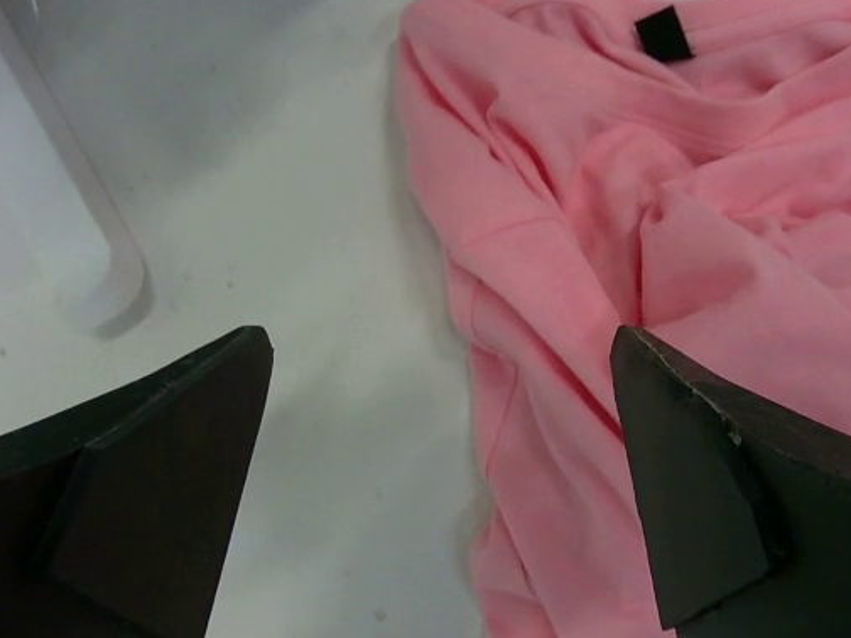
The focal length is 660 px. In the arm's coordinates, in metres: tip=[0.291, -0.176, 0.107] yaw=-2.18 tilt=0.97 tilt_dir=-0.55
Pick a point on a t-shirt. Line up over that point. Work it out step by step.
T-shirt: at (774, 201)
Going straight down, the gripper lands at: (464, 335)
Offset right in the image ≈ 0.108 m
Offset up in the image ≈ 0.046 m
Image right, in the arm's axes = (cos(yaw), sin(yaw)) = (cos(-2.18), sin(-2.18)) = (-0.572, -0.820)
Image up, in the arm's axes = (-sin(yaw), cos(yaw)) = (0.820, -0.572)
Move = offset right · image right + offset up · image up = 0.108 · (-0.572, -0.820) + 0.046 · (0.820, -0.572) = (-0.024, -0.115) m
Goal = tip + move = (0.291, -0.176) + (-0.024, -0.115) = (0.267, -0.291) m
Distance to move = √((-0.024)² + (-0.115)²) = 0.117 m
Already lined up (within 0.02 m)? 0.117 ≥ 0.02, so no
